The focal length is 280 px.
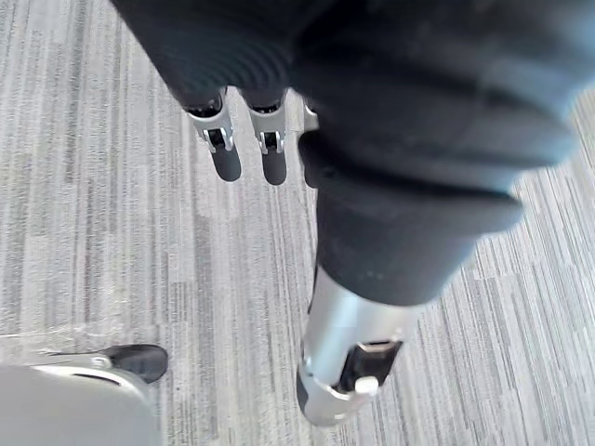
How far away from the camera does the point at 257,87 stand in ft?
0.21

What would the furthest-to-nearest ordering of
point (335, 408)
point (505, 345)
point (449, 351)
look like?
point (505, 345) > point (449, 351) > point (335, 408)

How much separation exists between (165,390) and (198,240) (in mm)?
278

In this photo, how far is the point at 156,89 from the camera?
24.08 inches

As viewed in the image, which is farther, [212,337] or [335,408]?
[212,337]

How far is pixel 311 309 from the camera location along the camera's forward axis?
83mm

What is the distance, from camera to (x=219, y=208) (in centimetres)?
61.4

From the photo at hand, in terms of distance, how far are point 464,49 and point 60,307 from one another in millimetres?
615

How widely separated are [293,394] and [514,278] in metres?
1.04

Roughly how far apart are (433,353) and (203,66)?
96.6 centimetres

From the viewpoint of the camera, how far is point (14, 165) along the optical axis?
0.47 meters

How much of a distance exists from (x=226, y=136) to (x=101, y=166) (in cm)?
53.6

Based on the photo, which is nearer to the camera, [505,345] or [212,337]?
[212,337]

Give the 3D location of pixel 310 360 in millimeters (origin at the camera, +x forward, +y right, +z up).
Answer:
(90, 2, -41)

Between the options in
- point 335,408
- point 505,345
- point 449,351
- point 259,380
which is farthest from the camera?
point 505,345

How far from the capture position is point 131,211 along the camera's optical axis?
53.7cm

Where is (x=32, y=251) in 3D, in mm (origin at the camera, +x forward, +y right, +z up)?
(459, -448, -32)

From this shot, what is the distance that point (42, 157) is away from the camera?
1.616 feet

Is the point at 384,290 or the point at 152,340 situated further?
the point at 152,340

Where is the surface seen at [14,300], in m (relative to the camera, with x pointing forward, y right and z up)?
(0.435, -0.455, -0.108)

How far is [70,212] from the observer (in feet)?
1.62

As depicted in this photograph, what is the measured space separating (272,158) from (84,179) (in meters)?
0.51

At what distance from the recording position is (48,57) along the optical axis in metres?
0.53
